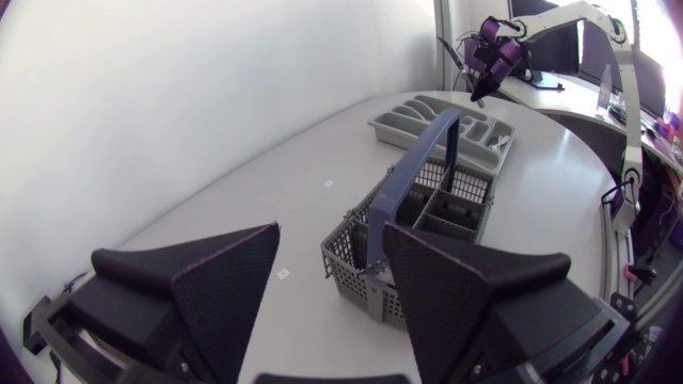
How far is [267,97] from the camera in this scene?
2.161 ft

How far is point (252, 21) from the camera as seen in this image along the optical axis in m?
0.536

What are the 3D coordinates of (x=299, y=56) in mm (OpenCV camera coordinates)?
(-99, -364, 680)

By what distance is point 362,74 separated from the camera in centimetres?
89.5

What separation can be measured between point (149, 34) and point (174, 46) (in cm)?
7.5

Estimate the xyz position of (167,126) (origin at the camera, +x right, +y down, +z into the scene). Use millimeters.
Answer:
(-401, -116, 484)

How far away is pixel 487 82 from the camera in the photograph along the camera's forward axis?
1.465 ft

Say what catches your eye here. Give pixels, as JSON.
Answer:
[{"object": "basket", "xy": [358, 261]}]

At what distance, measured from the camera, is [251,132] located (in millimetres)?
662

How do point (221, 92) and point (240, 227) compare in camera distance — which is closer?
point (240, 227)

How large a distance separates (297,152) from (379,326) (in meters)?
0.509

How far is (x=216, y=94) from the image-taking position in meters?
0.551

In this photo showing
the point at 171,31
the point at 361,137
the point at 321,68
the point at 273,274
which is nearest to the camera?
the point at 273,274

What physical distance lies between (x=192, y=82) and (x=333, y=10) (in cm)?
52.5

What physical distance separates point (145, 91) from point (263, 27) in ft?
1.165

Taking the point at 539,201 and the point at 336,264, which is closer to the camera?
the point at 336,264

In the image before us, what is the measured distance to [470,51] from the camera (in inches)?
46.52

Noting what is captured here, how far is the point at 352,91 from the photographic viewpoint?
0.891 metres
